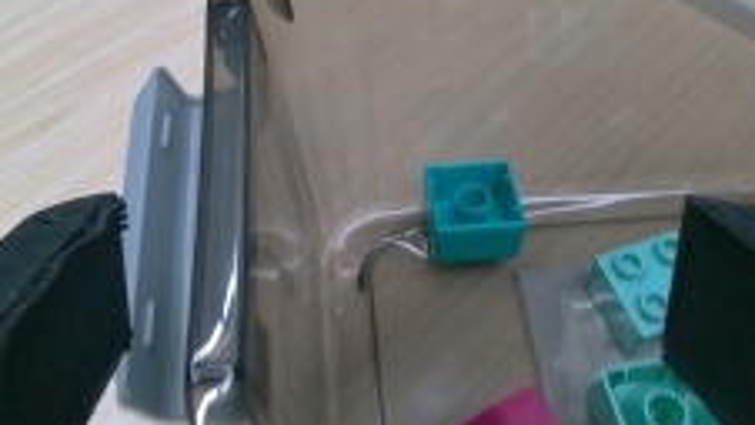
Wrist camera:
**Width of the teal plastic two-stud building brick at 472,195 please. Roughly is fine.**
roughly 3 cm

**Find the distance between the teal plastic two-stud building brick at 472,195 and the camera. Roughly is fine.**
27 cm or so.

